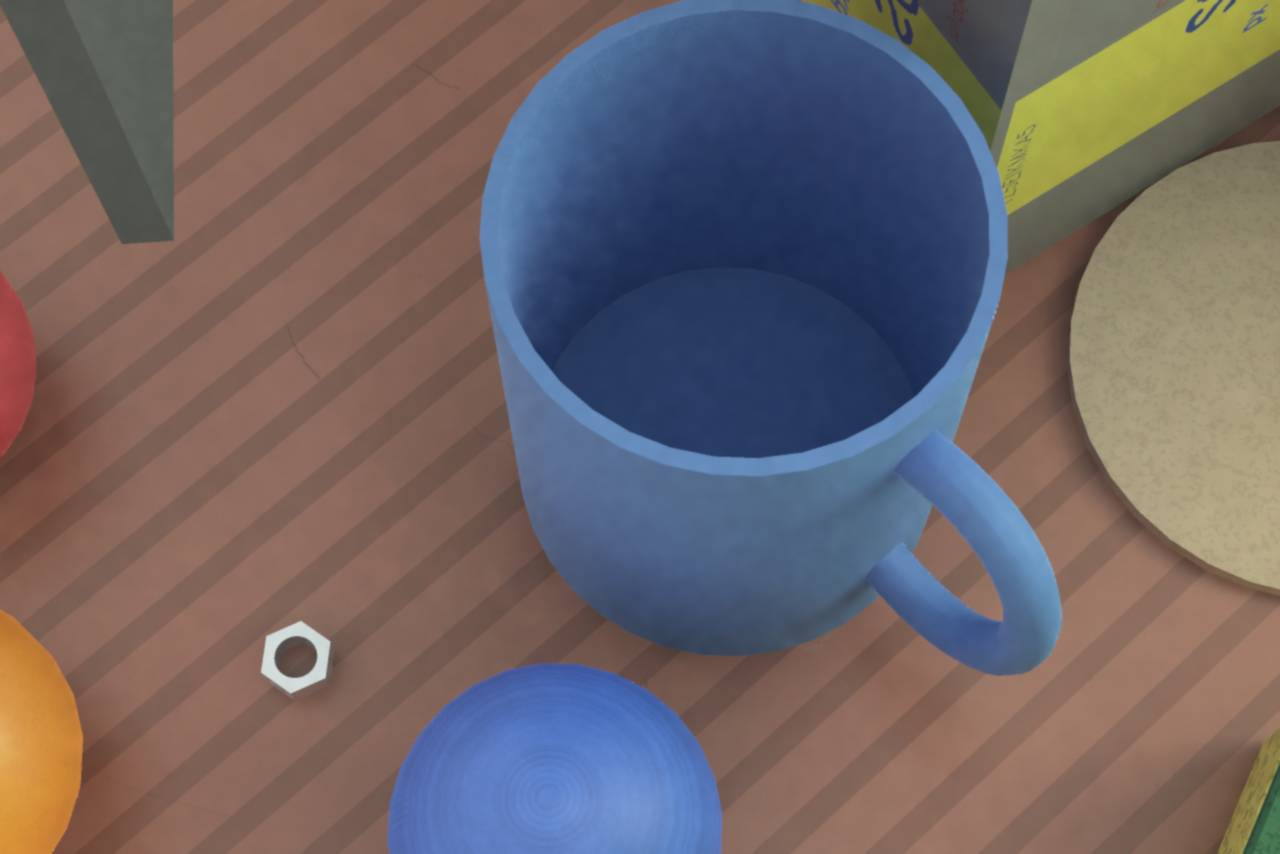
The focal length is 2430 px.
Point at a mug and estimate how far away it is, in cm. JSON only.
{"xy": [755, 319], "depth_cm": 50.8}
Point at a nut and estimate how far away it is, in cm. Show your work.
Location: (290, 640)
Opposite edges: (264, 676), (331, 646)
Size in pixels = √((331 - 264)² + (676 - 646)²) = 73 px
Physical size ≈ 1.4 cm
Depth = focal length · physical size / size in pixels = 2430 · 1.4 / 73 = 46.6 cm
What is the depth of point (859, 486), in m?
0.40
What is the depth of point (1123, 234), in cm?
51.4
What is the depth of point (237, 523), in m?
0.50
